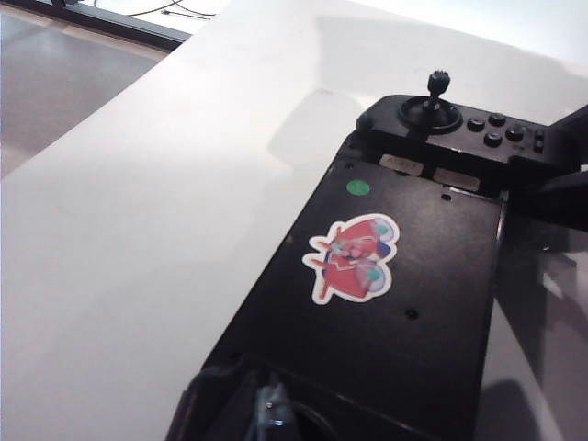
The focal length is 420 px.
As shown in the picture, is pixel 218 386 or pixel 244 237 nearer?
pixel 218 386

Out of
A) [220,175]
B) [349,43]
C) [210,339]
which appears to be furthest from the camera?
[349,43]

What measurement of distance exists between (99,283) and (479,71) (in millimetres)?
306

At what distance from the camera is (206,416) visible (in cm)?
10.9

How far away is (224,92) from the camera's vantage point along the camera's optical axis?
0.904 feet

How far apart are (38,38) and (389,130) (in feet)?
6.416

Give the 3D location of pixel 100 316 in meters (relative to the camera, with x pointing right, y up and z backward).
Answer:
(-0.078, -0.037, -0.163)

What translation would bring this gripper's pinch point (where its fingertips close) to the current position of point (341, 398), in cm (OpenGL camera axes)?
(2.0, -1.1, -2.1)

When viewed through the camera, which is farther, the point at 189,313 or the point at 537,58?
the point at 537,58

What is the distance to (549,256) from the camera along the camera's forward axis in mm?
207

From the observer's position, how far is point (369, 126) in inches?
8.06

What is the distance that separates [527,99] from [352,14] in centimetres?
17.0

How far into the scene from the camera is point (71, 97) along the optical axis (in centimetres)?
141.4

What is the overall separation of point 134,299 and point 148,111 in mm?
132

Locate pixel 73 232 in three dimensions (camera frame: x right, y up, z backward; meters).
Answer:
(-0.103, -0.005, -0.189)

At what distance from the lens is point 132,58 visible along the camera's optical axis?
1.620 meters

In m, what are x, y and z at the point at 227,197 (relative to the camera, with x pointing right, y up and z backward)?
(-0.038, 0.012, -0.212)

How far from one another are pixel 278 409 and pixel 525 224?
7.36 inches

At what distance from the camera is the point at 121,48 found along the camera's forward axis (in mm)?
1662

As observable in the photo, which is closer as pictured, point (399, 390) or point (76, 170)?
point (399, 390)

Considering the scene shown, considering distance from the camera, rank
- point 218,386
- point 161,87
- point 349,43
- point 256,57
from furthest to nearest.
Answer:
point 349,43, point 256,57, point 161,87, point 218,386

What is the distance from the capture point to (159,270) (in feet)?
0.590

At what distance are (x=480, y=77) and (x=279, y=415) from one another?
0.315 meters

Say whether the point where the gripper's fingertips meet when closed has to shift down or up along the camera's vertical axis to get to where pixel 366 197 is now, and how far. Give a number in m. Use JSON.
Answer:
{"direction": "up", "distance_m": 0.048}

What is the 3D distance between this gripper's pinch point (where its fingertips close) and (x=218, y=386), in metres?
0.024

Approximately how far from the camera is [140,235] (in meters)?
0.191

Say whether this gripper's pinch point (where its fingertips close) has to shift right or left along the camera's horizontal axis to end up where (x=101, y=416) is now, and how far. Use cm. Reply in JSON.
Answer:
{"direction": "left", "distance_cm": 5.7}
